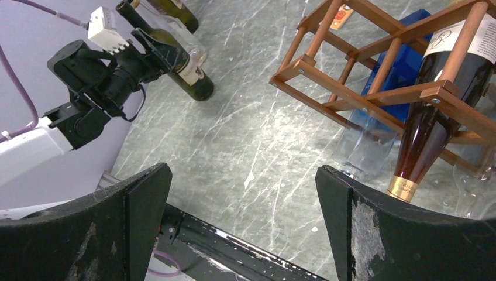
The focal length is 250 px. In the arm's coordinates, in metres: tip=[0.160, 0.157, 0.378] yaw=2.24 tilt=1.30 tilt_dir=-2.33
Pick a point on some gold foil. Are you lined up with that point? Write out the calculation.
Gold foil: pixel (402, 188)
Where the gripper would land, going straight down: (345, 221)
Gap right in the picture ≈ 0.091 m
Gap up in the picture ≈ 0.023 m
Picture right, in the arm's axes = (cos(yaw), sin(yaw)) = (cos(2.24), sin(2.24)) = (-0.620, 0.784)
Picture up, in the arm's axes = (-sin(yaw), cos(yaw)) = (-0.784, -0.620)
Move = gap right × picture right + gap up × picture up = 0.091 × (-0.620, 0.784) + 0.023 × (-0.784, -0.620) = (-0.074, 0.057) m
Target = tip + move = (0.160, 0.157) + (-0.074, 0.057) = (0.086, 0.214) m
Length of the move = √((-0.074)² + 0.057²) = 0.093 m
Lined up (within 0.02 m)? 0.093 ≥ 0.02, so no
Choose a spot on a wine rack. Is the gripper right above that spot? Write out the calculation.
Wine rack: pixel (436, 92)
Where the gripper would land, going straight down: (345, 221)
Gap right in the picture ≈ 0.133 m
Gap up in the picture ≈ 0.092 m
Picture right, in the arm's axes = (cos(yaw), sin(yaw)) = (cos(2.24), sin(2.24)) = (-0.620, 0.784)
Picture up, in the arm's axes = (-sin(yaw), cos(yaw)) = (-0.784, -0.620)
Move = gap right × picture right + gap up × picture up = 0.133 × (-0.620, 0.784) + 0.092 × (-0.784, -0.620) = (-0.155, 0.047) m
Target = tip + move = (0.160, 0.157) + (-0.155, 0.047) = (0.005, 0.204) m
Length of the move = √((-0.155)² + 0.047²) = 0.162 m
Lined up (within 0.02 m)? 0.162 ≥ 0.02, so no
